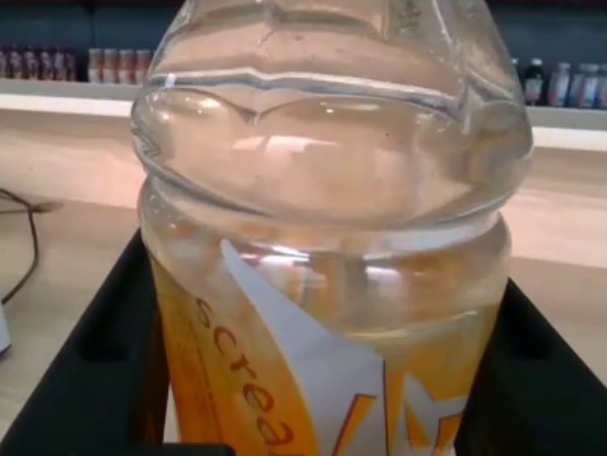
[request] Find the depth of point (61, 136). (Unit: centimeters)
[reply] Approx. 67.9 cm.
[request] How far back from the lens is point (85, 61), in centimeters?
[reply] Approx. 200.1 cm.
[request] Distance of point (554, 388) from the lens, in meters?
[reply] Approx. 0.079 m.
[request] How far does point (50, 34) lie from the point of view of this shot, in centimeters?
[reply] Approx. 199.9 cm.
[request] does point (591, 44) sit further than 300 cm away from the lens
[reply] No.
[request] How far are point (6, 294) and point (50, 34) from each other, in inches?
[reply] Approx. 75.7 in.
